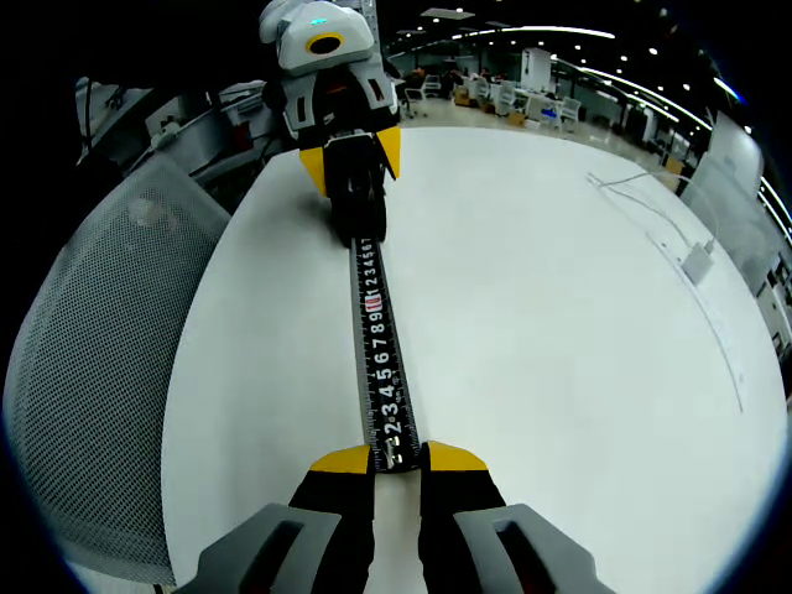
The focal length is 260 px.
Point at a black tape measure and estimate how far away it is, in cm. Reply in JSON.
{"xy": [394, 442], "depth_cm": 11.3}
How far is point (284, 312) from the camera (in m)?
0.177
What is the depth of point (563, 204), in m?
0.235
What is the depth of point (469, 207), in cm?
23.3
